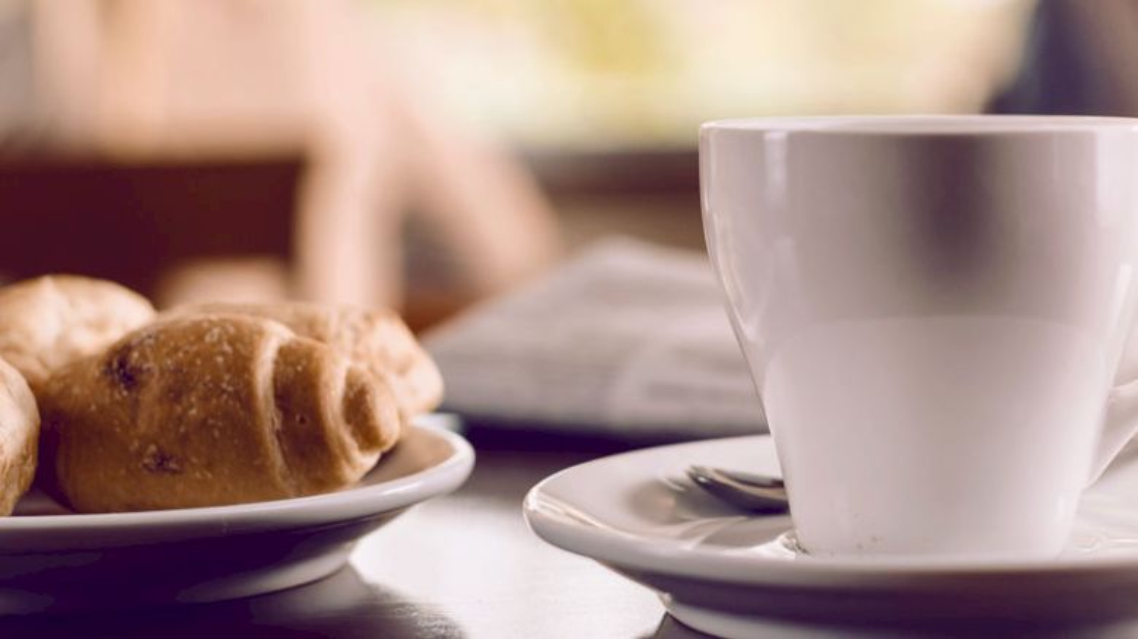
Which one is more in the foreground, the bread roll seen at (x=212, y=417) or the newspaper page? The bread roll is closer to the camera.
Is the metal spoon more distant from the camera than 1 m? no
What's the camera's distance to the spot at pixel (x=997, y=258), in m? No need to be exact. It's roughly 0.45 m from the lens.
